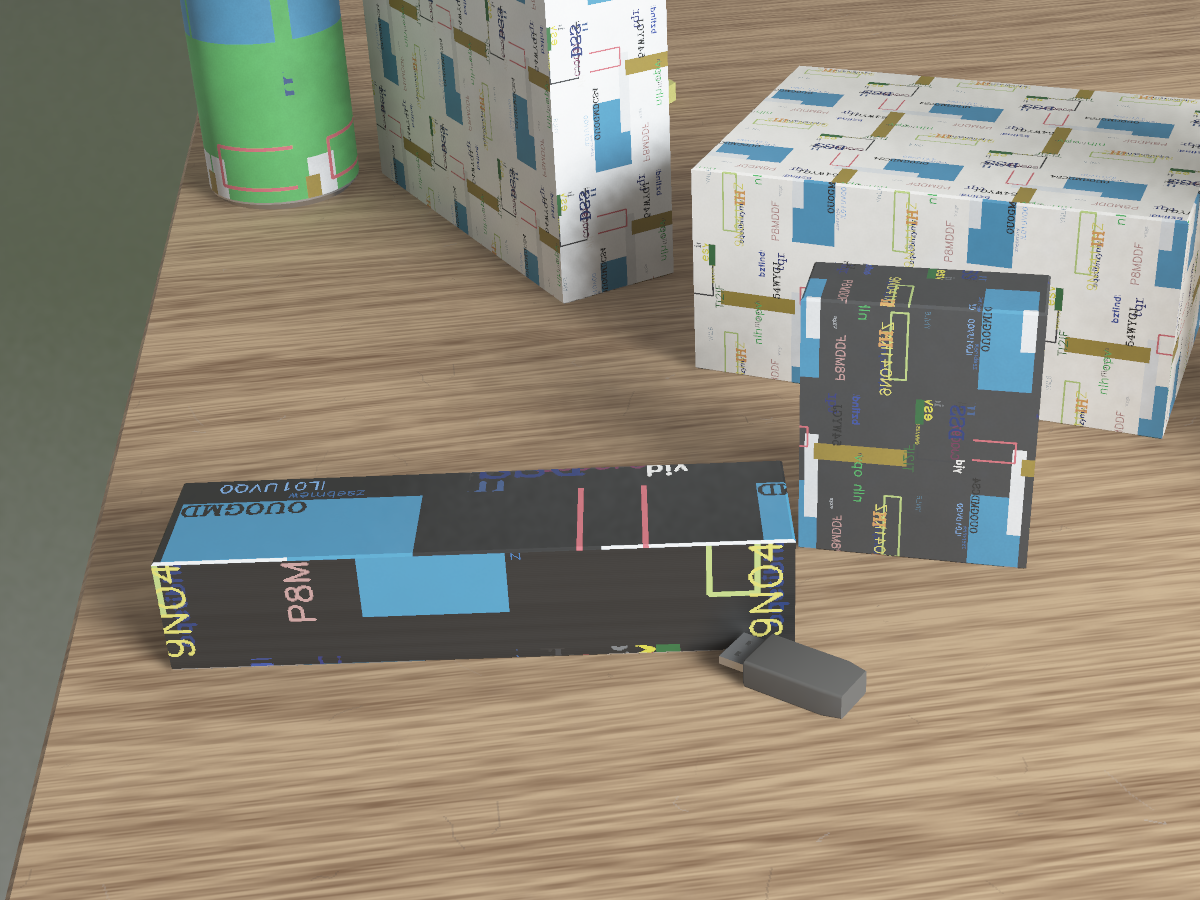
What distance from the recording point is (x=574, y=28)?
70.9 cm

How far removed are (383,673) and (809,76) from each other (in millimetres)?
342

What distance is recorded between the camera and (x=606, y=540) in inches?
20.70

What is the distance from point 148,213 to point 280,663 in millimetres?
2283

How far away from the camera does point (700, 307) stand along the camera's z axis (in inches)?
27.17

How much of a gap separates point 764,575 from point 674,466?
0.053 meters

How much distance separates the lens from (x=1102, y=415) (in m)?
0.644

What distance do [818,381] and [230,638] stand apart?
19.5cm

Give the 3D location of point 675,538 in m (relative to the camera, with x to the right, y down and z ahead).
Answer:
(0.022, 0.026, 0.525)

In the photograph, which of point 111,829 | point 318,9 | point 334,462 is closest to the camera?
point 111,829

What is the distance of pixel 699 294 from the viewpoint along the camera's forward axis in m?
0.688

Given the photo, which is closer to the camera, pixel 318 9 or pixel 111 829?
pixel 111 829

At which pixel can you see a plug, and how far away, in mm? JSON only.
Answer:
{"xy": [797, 674], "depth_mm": 514}

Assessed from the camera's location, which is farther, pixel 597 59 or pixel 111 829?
pixel 597 59

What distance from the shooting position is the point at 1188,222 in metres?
0.599

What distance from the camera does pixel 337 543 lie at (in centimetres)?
53.1

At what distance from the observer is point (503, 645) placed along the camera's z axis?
540 mm

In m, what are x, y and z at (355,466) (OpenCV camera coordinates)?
(-0.088, 0.006, 0.650)
